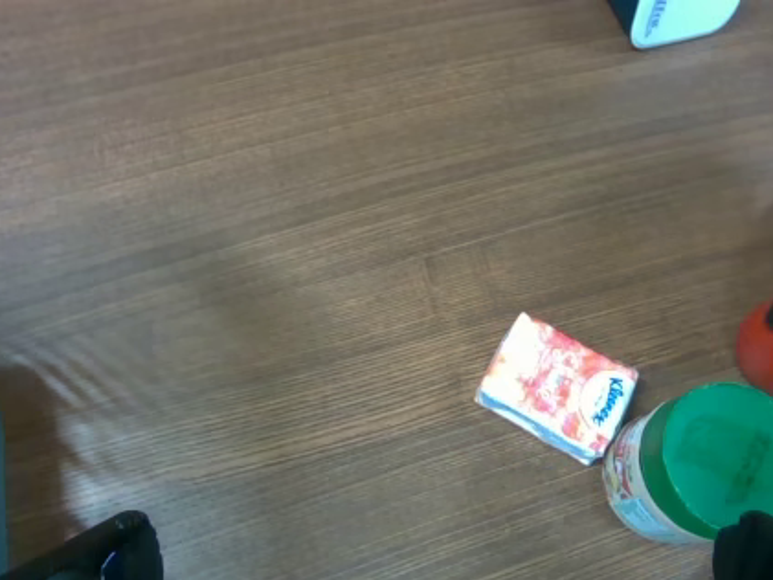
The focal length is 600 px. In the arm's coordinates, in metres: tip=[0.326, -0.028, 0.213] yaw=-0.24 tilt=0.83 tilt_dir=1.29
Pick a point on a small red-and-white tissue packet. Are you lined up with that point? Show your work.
Small red-and-white tissue packet: pixel (553, 386)
Where the gripper would land if lowered straight down: (424, 558)
Offset right in the picture ≈ 0.065 m
Offset up in the picture ≈ 0.086 m
Picture right, in the arm's axes = (cos(yaw), sin(yaw)) = (cos(-0.24), sin(-0.24)) = (0.971, -0.238)
Picture up, in the arm's axes = (-sin(yaw), cos(yaw)) = (0.238, 0.971)
Move = offset right * picture right + offset up * picture up = 0.065 * (0.971, -0.238) + 0.086 * (0.238, 0.971) = (0.084, 0.068) m
Target = tip + move = (0.326, -0.028) + (0.084, 0.068) = (0.410, 0.040) m
Length of the move = sqrt(0.084^2 + 0.068^2) = 0.108 m
Lined up (within 0.02 m)? 0.108 >= 0.02, so no
